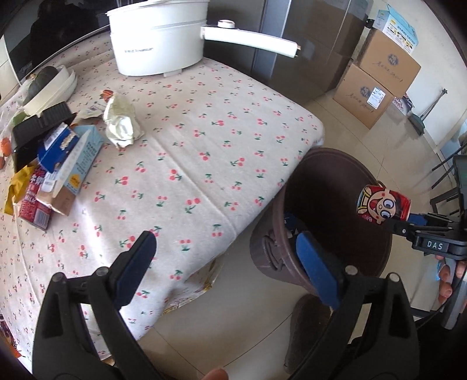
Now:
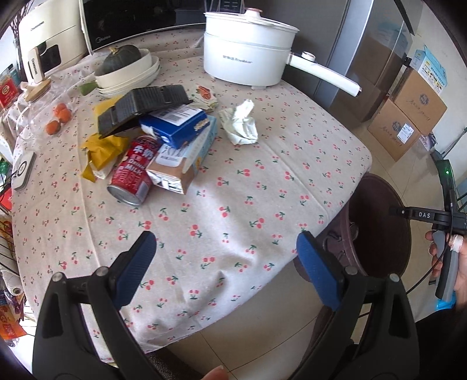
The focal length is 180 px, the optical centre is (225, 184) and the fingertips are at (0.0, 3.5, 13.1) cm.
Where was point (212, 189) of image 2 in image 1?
[90, 207]
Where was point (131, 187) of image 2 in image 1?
[29, 216]
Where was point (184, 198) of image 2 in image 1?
[74, 218]
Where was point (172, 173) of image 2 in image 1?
[47, 199]
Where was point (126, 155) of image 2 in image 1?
[27, 186]
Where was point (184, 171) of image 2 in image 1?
[54, 195]
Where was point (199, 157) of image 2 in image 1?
[74, 175]
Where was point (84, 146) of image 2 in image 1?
[12, 179]
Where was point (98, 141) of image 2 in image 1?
[17, 174]
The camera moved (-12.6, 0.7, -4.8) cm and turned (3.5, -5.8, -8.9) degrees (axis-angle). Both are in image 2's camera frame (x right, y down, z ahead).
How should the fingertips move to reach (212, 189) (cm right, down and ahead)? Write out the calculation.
Same point in image 1: (90, 207)
Lens distortion: too large to triangulate
Depth by eye ≈ 22.3 cm
Right of the camera = (x − centre x) × depth ÷ focal length = (212 − 225) × 22.3 ÷ 180 = -1.6 cm
Down from the camera = (y − centre y) × depth ÷ focal length = (189 − 184) × 22.3 ÷ 180 = 0.6 cm
From the fingertips = (right, down, depth) − fingertips = (-1.6, 0.6, 22.3) − (0.0, 3.5, 13.1) = (-1.6, -2.9, 9.2) cm
Would closing now pinch that exact spot? no
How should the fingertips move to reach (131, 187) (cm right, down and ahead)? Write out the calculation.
Same point in image 1: (29, 216)
Lens distortion: too large to triangulate
Depth by eye ≈ 18.3 cm
Right of the camera ≈ -10.6 cm
Down from the camera ≈ 0.4 cm
From the fingertips = (right, down, depth) − fingertips = (-10.6, 0.4, 18.3) − (0.0, 3.5, 13.1) = (-10.6, -3.1, 5.2) cm
Would closing now pinch that exact spot? no
